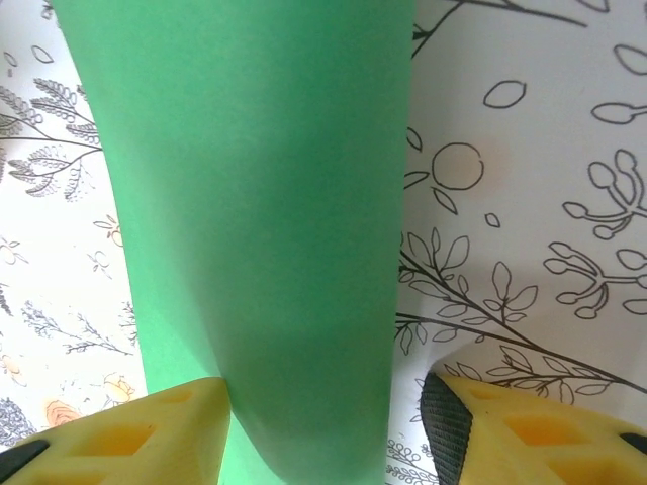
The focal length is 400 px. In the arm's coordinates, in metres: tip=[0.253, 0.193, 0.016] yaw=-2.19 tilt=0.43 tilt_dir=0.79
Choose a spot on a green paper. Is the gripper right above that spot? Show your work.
Green paper: pixel (250, 116)
Going straight down, the gripper lands at: (331, 392)
Gap right in the picture ≈ -0.007 m
Gap up in the picture ≈ 0.063 m
Picture right, in the arm's axes = (cos(yaw), sin(yaw)) = (cos(-2.19), sin(-2.19)) = (-0.580, -0.814)
Picture up, in the arm's axes = (-sin(yaw), cos(yaw)) = (0.814, -0.580)
Move = gap right × picture right + gap up × picture up = -0.007 × (-0.580, -0.814) + 0.063 × (0.814, -0.580) = (0.055, -0.031) m
Goal = tip + move = (0.253, 0.193) + (0.055, -0.031) = (0.308, 0.162) m
Distance to move = √(0.055² + (-0.031)²) = 0.063 m
Lined up (within 0.02 m)? 0.063 ≥ 0.02, so no
